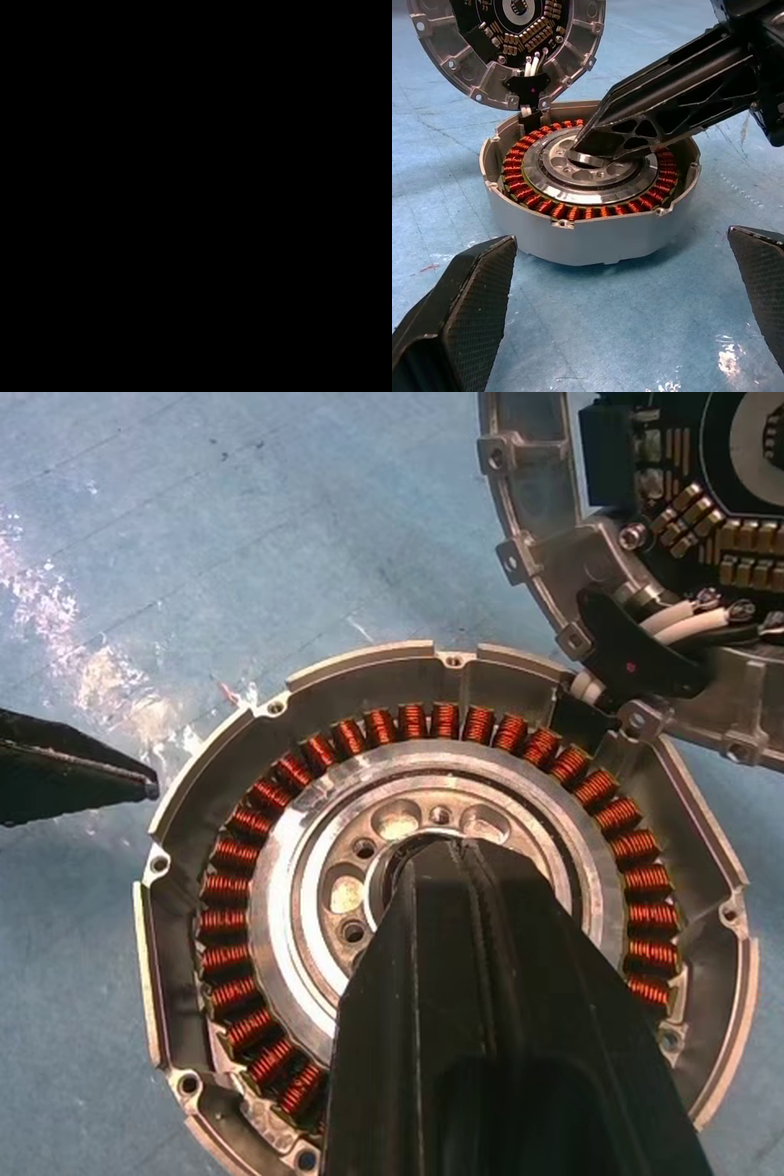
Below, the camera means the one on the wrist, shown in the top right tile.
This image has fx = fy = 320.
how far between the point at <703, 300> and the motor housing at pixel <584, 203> 60 millimetres
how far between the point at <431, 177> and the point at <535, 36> 90 millimetres
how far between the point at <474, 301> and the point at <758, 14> 111 millimetres
